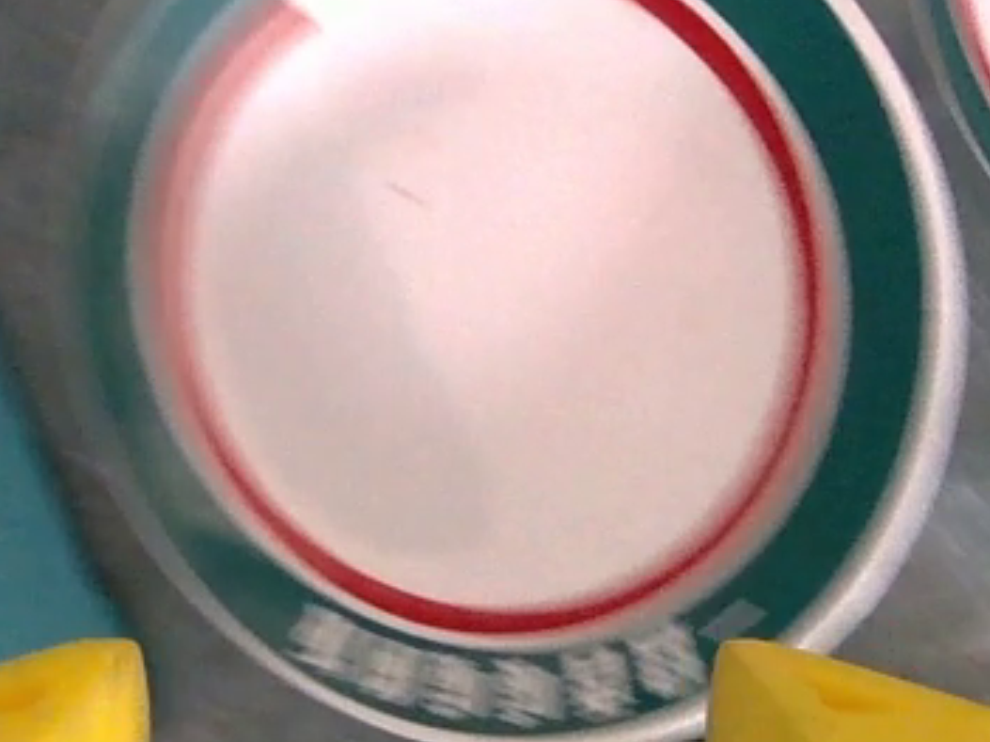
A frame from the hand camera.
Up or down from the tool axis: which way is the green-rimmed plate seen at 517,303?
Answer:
down
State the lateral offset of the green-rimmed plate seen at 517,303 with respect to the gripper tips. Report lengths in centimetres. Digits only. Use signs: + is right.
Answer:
1.8
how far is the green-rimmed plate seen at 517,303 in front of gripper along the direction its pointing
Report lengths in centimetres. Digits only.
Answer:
12.6
